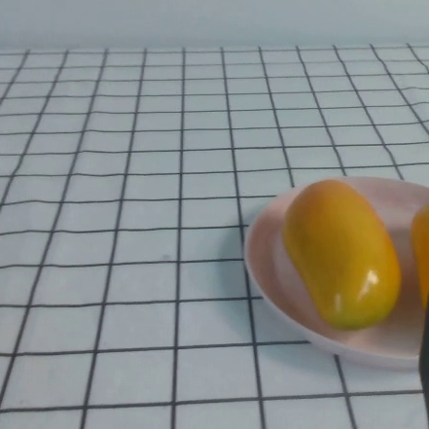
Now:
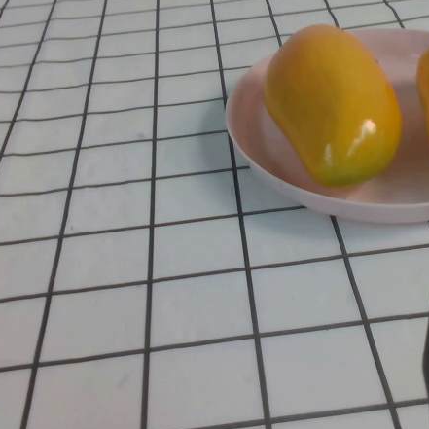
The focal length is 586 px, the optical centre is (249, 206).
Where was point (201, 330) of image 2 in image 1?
out of view
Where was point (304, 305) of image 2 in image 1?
out of view
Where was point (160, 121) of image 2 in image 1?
[184, 243]
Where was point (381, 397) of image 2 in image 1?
out of view
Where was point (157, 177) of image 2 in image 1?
[180, 300]
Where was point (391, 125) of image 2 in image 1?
[390, 281]
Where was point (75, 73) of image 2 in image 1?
[108, 188]
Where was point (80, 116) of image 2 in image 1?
[112, 231]
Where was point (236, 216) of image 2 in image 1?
[251, 345]
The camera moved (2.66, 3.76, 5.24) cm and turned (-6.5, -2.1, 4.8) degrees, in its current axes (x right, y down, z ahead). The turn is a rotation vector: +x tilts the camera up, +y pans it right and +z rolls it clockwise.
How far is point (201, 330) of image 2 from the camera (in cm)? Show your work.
Same point in image 1: out of view, so can't triangulate
Depth by eye ≈ 26.0 cm
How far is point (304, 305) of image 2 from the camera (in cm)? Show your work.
Same point in image 1: out of view, so can't triangulate
Depth by eye ≈ 26.5 cm
